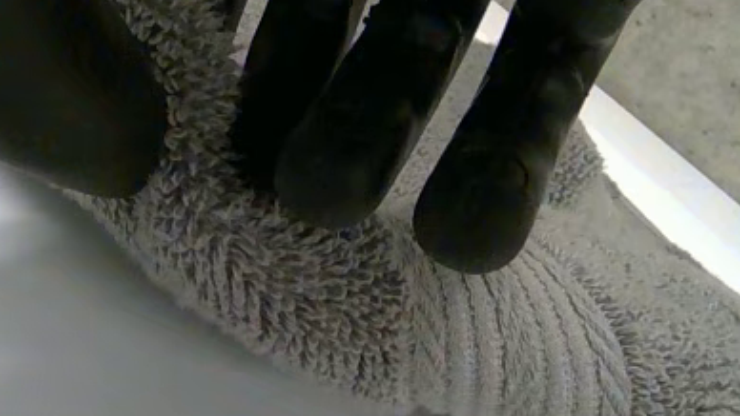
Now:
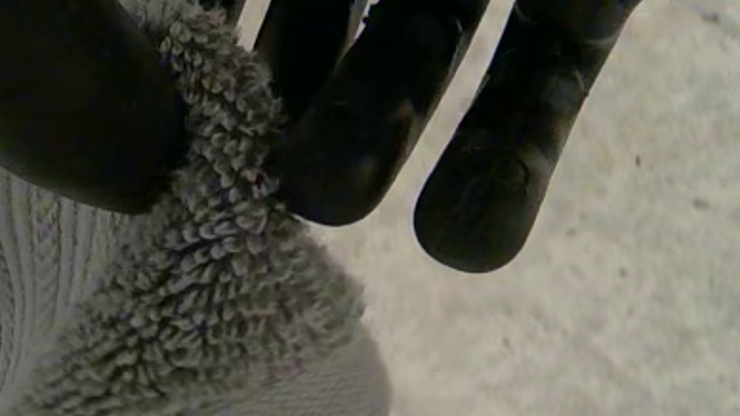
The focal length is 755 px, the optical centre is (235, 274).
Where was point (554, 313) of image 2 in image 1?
out of view
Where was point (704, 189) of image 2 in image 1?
out of view
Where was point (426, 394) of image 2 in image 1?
out of view
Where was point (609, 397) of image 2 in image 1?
out of view
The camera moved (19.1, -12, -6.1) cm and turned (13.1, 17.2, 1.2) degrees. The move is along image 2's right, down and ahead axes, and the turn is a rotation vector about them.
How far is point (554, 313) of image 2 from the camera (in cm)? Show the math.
Same point in image 1: out of view, so can't triangulate
Depth by eye ~ 63.4 cm
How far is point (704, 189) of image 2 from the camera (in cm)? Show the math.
Same point in image 1: out of view, so can't triangulate
Depth by eye ~ 59.1 cm
